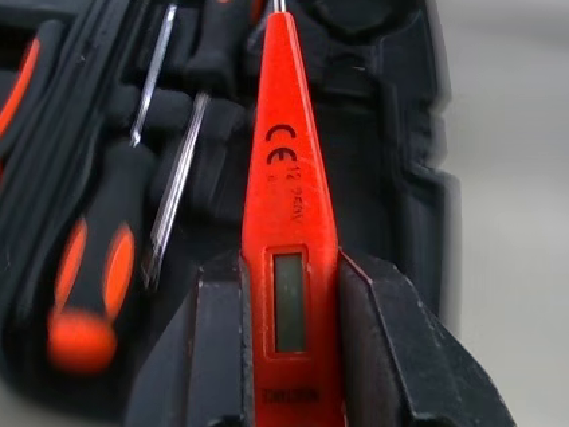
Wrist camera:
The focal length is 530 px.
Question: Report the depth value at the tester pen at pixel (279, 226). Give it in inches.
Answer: The tester pen at pixel (279, 226) sits about 3.8 in away.

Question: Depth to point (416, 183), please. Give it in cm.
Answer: I'd say 19.9 cm.

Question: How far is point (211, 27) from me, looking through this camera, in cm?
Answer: 24.0 cm from the camera.

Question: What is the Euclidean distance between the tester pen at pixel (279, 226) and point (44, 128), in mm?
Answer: Around 136 mm, point to point.

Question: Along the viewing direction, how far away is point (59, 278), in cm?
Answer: Around 16.8 cm.

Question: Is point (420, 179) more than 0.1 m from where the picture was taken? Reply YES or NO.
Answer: YES.

